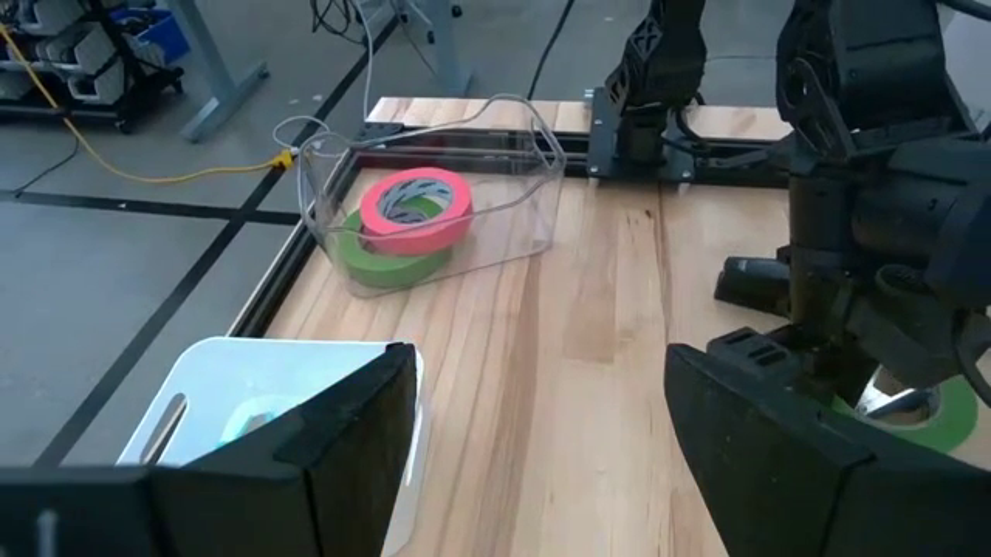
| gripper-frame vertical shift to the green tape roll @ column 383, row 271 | down: 11cm |
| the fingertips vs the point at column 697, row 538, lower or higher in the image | higher |
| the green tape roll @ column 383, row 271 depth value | 51cm |
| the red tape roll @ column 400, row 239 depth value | 50cm |
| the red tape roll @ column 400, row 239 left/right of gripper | left |
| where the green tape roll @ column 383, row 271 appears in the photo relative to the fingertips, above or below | above |
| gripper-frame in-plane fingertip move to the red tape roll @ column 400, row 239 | left: 11cm, down: 7cm |
